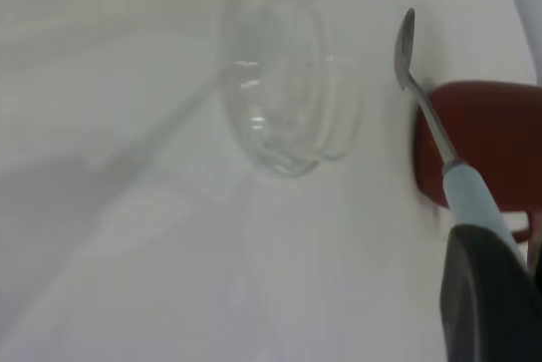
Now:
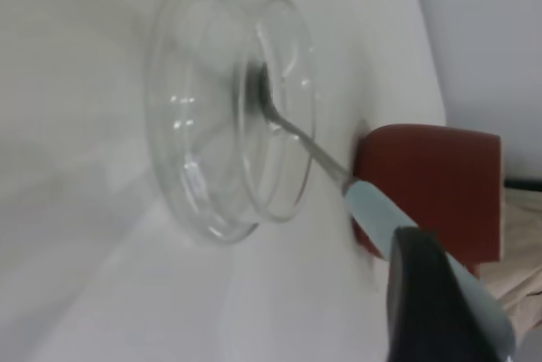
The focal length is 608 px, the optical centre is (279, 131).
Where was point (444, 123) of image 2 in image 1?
[534, 81]
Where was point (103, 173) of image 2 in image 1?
[190, 118]
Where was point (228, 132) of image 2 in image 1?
[289, 89]
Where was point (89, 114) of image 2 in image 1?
[179, 76]
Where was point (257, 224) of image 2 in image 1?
[317, 162]
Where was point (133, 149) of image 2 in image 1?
[211, 101]
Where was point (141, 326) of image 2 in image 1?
[222, 232]
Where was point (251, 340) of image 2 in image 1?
[315, 258]
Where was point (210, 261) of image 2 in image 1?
[276, 191]
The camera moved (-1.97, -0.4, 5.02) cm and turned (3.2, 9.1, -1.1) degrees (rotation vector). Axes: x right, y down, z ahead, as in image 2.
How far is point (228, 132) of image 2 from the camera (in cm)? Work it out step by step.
In image 1: (289, 89)
Lens distortion: small
Without the rotation = (289, 89) rotated by (-3.2, -9.1, 1.1) degrees = (192, 122)
Parallax in x = 192 - 228 = -36 px
Pixels from centre = 192 - 279 = -87 px
Depth = (focal length * move right - pixels from centre * move ahead) / parallax = (608 * (-1.97) - (-87) * 5.02) / (-36) = (-1197.76 - (-436.74)) / (-36) = -761.02 / (-36) = 21.1 cm
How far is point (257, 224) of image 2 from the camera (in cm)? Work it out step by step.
In image 1: (317, 162)
Lens distortion: small
Without the rotation = (317, 162) rotated by (-3.2, -9.1, 1.1) degrees = (219, 196)
Parallax in x = 219 - 257 = -38 px
Pixels from centre = 219 - 279 = -60 px
Depth = (focal length * move right - pixels from centre * move ahead) / parallax = (608 * (-1.97) - (-60) * 5.02) / (-38) = (-1197.76 - (-301.2)) / (-38) = -896.56 / (-38) = 23.6 cm
